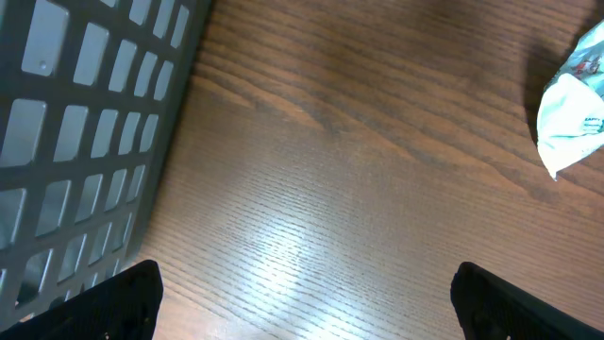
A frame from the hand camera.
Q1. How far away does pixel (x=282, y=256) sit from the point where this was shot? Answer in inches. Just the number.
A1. 10.2

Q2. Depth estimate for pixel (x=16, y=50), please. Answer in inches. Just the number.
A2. 4.0

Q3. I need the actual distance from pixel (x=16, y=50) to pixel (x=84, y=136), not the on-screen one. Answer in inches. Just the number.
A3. 2.0

